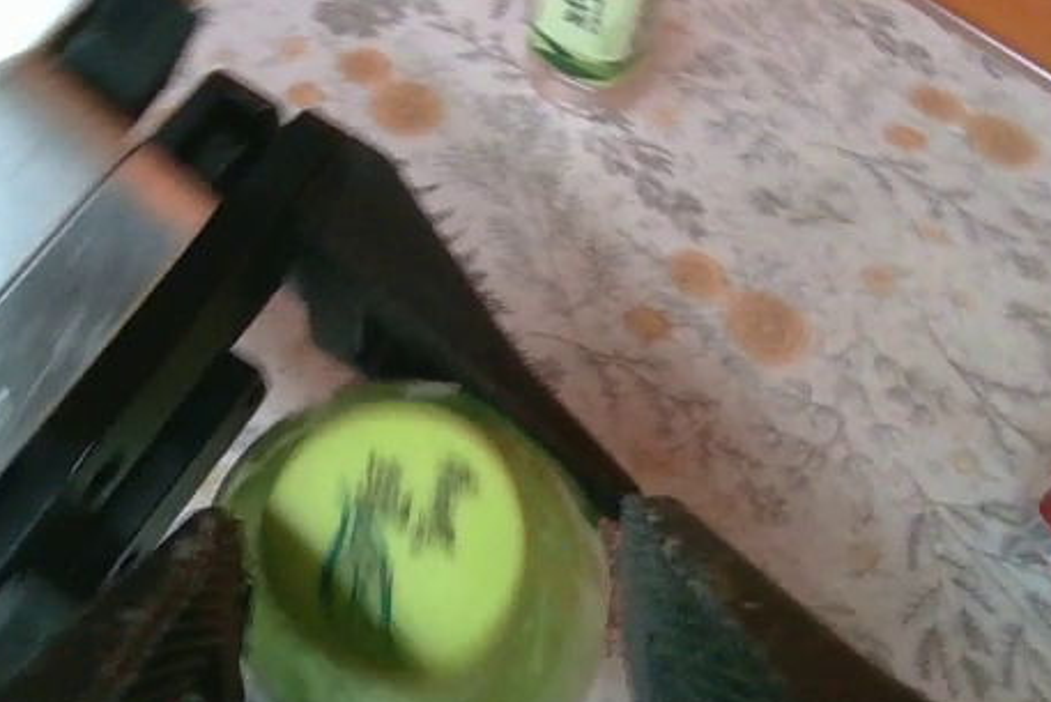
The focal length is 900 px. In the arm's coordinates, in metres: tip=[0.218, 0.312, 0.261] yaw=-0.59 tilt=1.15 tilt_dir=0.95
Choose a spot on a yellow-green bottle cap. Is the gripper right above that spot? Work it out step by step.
Yellow-green bottle cap: pixel (396, 525)
Going straight down, the gripper lands at: (436, 545)
Gap right in the image ~ -0.004 m
Gap up in the image ~ 0.001 m
Image right, in the arm's axes = (cos(yaw), sin(yaw)) = (cos(-0.59), sin(-0.59)) = (0.831, -0.556)
Image up, in the arm's axes = (-sin(yaw), cos(yaw)) = (0.556, 0.831)
Move = gap right * image right + gap up * image up = -0.004 * (0.831, -0.556) + 0.001 * (0.556, 0.831) = (-0.003, 0.003) m
New position = tip + move = (0.218, 0.312) + (-0.003, 0.003) = (0.215, 0.315) m
Length of the move = sqrt((-0.003)**2 + 0.003**2) = 0.004 m
Lined up (within 0.02 m)? 0.004 < 0.02, so yes
